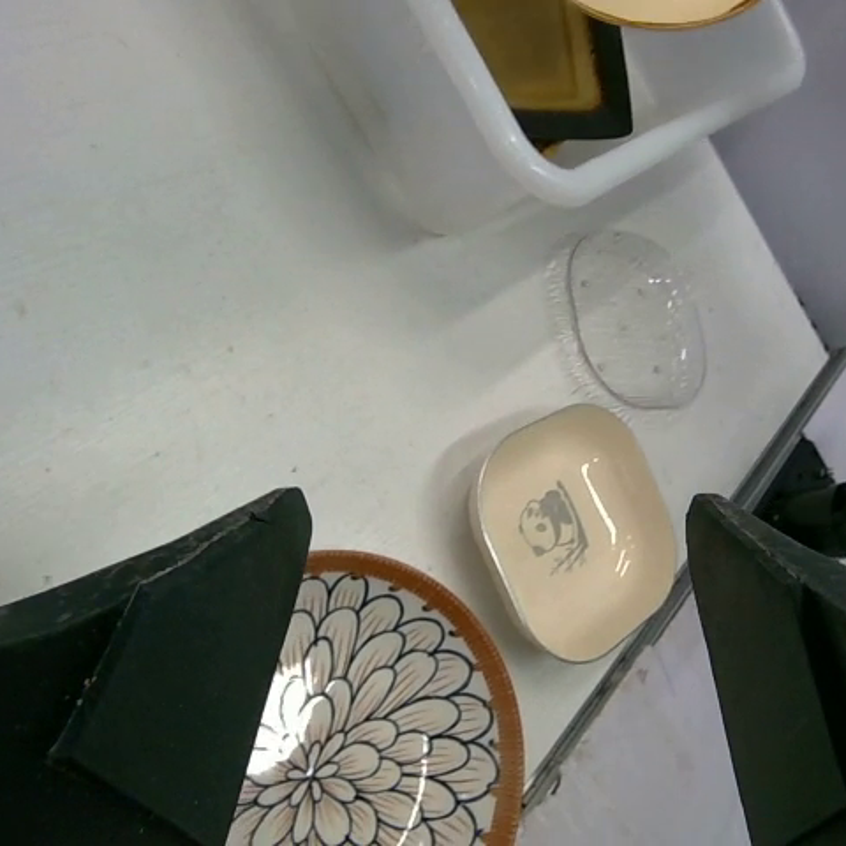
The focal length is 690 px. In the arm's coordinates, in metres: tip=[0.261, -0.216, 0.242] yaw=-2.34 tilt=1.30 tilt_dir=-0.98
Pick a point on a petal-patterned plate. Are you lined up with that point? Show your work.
Petal-patterned plate: at (388, 744)
Spot straight below the gripper: (217, 599)
Offset right in the picture ~ 0.092 m
Offset up in the picture ~ -0.066 m
Picture right, in the arm's axes = (cos(yaw), sin(yaw)) = (cos(-2.34), sin(-2.34)) = (-0.696, -0.718)
Picture up, in the arm's axes = (-sin(yaw), cos(yaw)) = (0.718, -0.696)
Move = offset right * picture right + offset up * picture up = 0.092 * (-0.696, -0.718) + (-0.066) * (0.718, -0.696) = (-0.111, -0.020) m
Target = tip + move = (0.261, -0.216) + (-0.111, -0.020) = (0.150, -0.236) m
Length of the move = sqrt((-0.111)**2 + (-0.020)**2) = 0.113 m
Lined up (within 0.02 m)? 0.113 >= 0.02, so no
